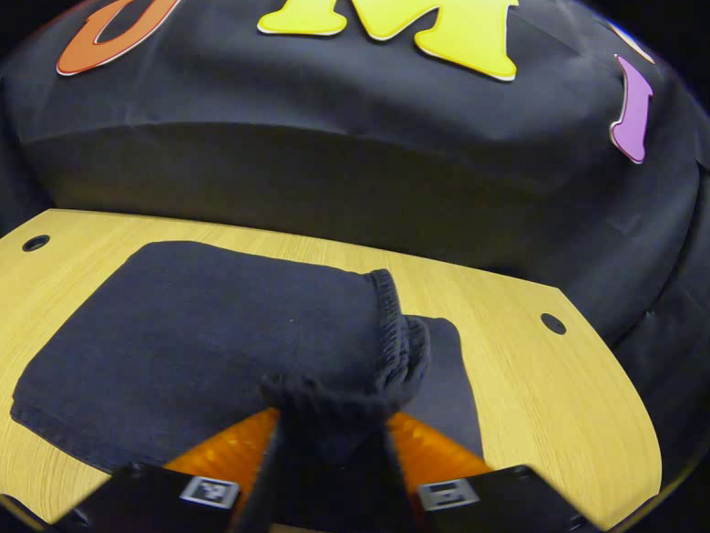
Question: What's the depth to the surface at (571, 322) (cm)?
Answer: The surface at (571, 322) sits about 40.9 centimeters away.

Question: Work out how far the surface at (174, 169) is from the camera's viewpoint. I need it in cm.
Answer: It's roughly 32.4 centimeters from the lens.

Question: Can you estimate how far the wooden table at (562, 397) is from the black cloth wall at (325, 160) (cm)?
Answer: About 44.0 centimeters apart.

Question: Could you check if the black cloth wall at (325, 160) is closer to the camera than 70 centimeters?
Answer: yes

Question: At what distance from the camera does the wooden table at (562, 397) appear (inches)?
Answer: About 9.8 inches.

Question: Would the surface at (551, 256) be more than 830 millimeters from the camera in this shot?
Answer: no

